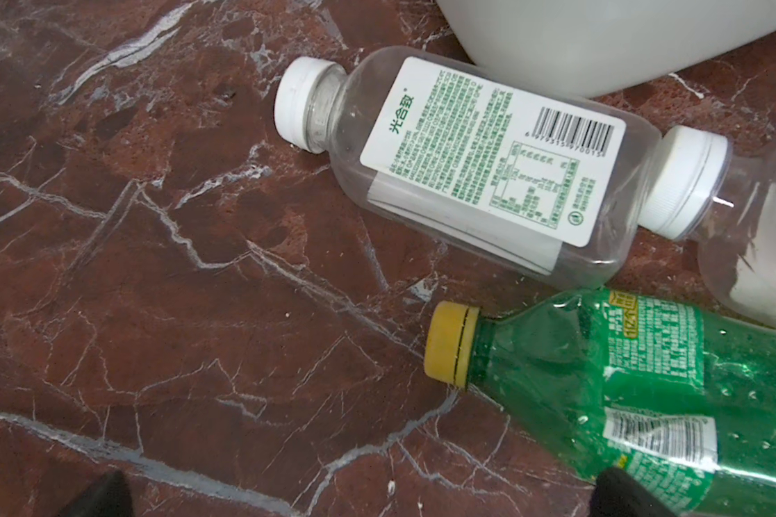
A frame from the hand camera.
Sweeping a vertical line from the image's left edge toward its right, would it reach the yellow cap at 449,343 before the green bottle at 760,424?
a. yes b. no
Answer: a. yes
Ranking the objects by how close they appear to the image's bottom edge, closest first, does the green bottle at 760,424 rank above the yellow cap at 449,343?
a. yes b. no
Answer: a. yes
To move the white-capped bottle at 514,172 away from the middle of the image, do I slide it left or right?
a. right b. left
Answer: a. right
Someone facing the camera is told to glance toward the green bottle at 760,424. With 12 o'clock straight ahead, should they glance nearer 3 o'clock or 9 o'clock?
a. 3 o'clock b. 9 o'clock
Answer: b. 9 o'clock
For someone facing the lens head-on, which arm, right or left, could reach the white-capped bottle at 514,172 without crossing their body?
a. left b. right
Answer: a. left
